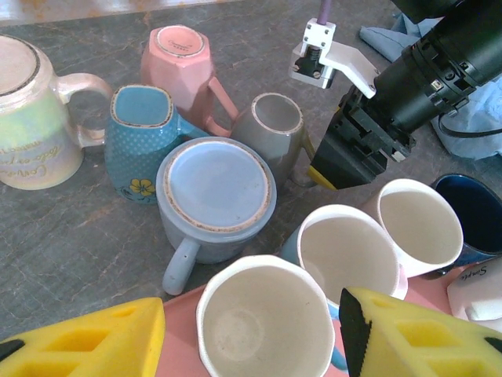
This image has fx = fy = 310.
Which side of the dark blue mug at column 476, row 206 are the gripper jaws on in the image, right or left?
Left
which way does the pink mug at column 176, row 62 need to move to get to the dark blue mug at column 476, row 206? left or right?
Right
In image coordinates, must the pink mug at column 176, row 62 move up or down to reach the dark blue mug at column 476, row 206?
Down
